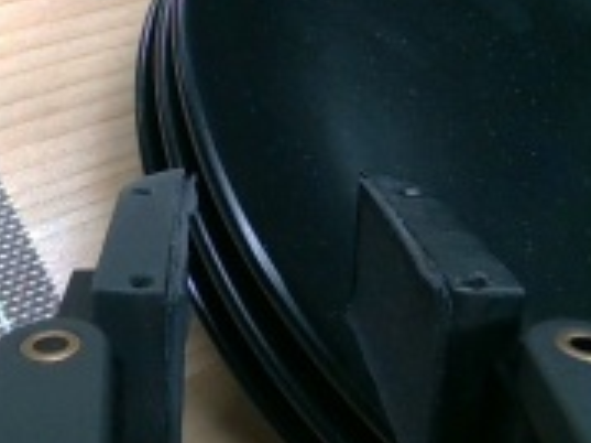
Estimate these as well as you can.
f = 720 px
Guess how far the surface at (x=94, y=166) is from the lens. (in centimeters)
Its depth is about 16.5 cm.
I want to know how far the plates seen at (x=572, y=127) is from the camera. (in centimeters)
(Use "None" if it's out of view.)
I'd say 22.2 cm.
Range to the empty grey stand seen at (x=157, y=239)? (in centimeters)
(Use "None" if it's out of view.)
None
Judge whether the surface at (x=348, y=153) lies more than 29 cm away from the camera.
no
